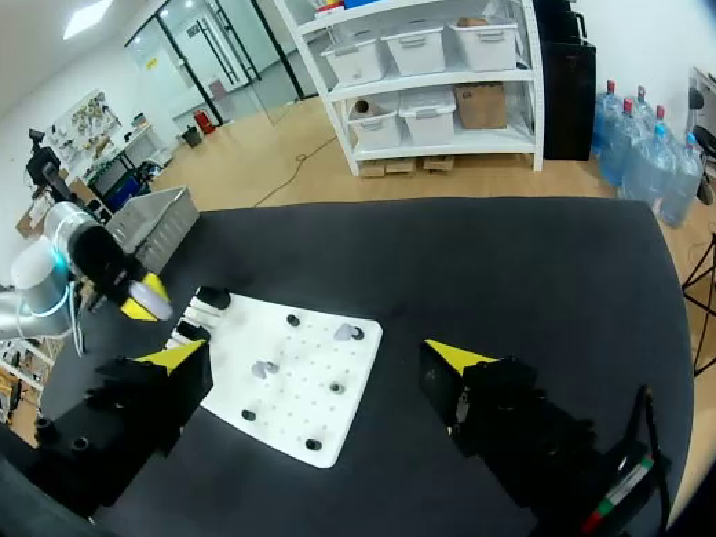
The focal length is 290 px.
<question>Less than 0.6 feet between the lens and the board seen at (291,379)?</question>
<answer>no</answer>
<question>Which one is closer to the lens, the spot at (302,149) or the spot at (304,209), in this image?</question>
<answer>the spot at (304,209)</answer>
<question>The spot at (113,76) is how far from the camera? (Unit: feet)</question>
<answer>~8.1 feet</answer>
<question>how much behind the spot at (154,292) is the spot at (296,128)
(Unit: feet)</question>
<answer>~7.7 feet</answer>
<question>What's the camera's distance to the spot at (311,174)? (Unit: feet)</question>
<answer>~6.6 feet</answer>
<question>How far does the camera sit from the spot at (267,174)? (Unit: feet)</question>
<answer>~7.3 feet</answer>
<question>Quick check: how far is the board seen at (291,379) from the spot at (296,128)? (Unit: feet)</question>
<answer>~9.4 feet</answer>
